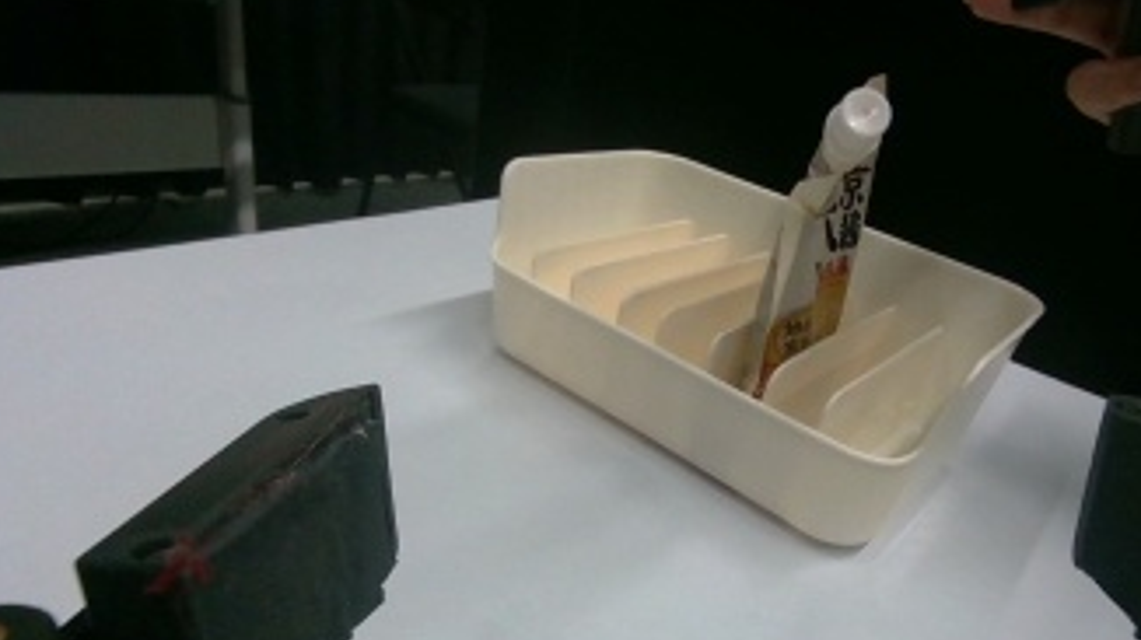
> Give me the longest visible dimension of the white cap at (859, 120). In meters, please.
Somewhere around 0.028 meters.
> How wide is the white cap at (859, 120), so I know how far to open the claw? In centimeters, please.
About 2.0 centimeters across.
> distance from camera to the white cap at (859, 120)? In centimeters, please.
It's 26.1 centimeters away.
